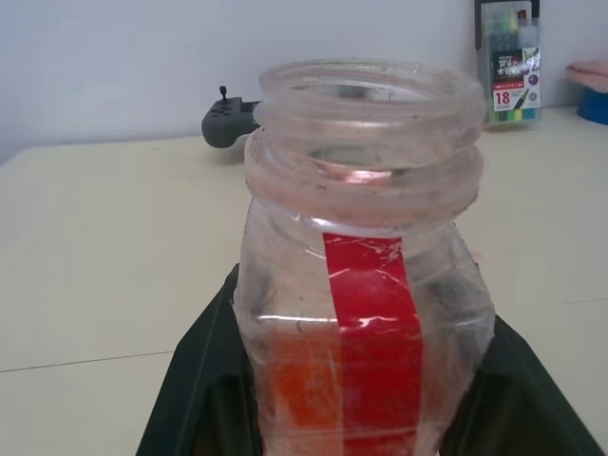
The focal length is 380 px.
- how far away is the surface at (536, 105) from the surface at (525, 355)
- 53.4 cm.
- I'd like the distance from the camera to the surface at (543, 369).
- 6.6 cm.
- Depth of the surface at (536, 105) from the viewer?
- 49.0 cm.
